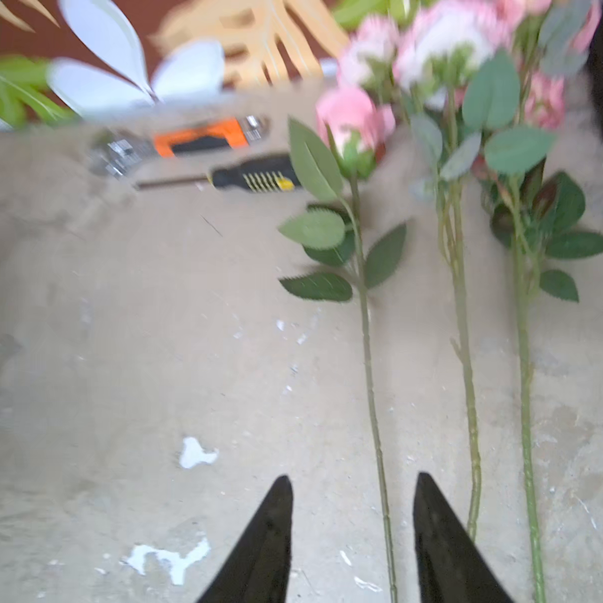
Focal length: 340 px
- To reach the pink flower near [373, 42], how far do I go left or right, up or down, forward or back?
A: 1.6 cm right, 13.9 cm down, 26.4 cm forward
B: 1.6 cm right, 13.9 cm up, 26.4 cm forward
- B
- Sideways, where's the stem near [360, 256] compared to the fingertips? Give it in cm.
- 0.6 cm right
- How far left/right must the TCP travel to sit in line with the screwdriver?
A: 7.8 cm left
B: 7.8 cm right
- A
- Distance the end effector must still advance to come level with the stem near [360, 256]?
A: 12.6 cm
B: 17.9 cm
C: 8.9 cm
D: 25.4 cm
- B
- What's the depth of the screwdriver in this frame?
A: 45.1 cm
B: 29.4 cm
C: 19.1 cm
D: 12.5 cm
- B
